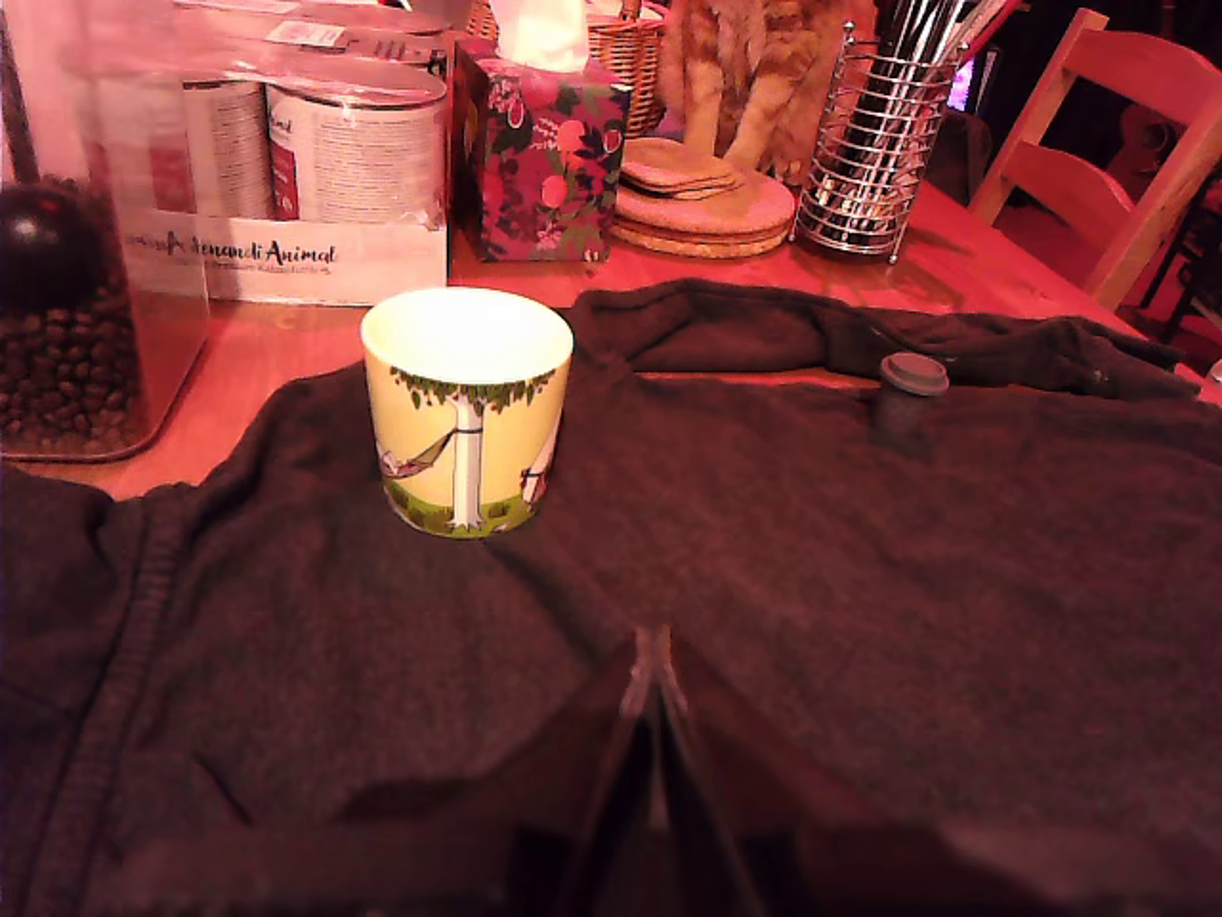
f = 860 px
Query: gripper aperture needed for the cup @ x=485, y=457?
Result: 73mm.
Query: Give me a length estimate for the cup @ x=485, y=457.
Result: 107mm.
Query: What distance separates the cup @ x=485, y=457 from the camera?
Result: 335mm.
